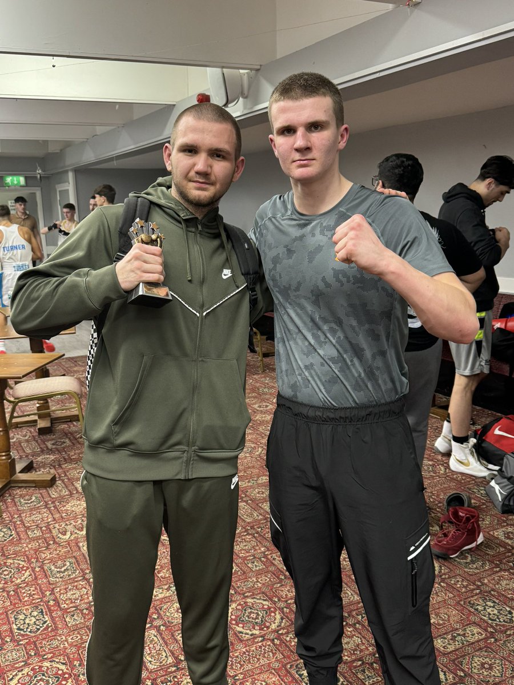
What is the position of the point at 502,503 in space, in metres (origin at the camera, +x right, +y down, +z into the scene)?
(1.08, 0.71, 2.71)

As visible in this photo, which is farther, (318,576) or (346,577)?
(346,577)

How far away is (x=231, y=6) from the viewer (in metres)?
5.29

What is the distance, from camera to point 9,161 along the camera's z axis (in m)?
16.5

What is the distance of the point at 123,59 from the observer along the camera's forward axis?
5.00 metres

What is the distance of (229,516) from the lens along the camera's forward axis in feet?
5.74

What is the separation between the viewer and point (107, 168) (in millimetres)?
14859

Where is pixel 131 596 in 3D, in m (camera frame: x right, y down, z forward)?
(-0.34, 0.69, 1.67)

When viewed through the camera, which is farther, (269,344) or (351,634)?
(269,344)

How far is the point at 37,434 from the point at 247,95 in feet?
12.6

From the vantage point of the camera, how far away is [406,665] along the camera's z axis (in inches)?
67.8

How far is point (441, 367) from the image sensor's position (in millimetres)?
6191

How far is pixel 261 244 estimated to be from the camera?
186 cm

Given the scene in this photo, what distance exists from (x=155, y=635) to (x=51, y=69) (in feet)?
21.7

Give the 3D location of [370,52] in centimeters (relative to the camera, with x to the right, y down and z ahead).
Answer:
(82, -210, 446)

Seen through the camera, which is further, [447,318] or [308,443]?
[308,443]

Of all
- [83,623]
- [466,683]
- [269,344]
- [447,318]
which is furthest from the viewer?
[269,344]

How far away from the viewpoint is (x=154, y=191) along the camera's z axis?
173cm

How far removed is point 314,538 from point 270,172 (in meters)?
9.87

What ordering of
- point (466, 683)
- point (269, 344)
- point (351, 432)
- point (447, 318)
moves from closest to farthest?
1. point (447, 318)
2. point (351, 432)
3. point (466, 683)
4. point (269, 344)

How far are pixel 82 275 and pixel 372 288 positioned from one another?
2.46 feet

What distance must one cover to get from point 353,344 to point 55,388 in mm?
3314

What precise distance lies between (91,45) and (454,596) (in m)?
4.50
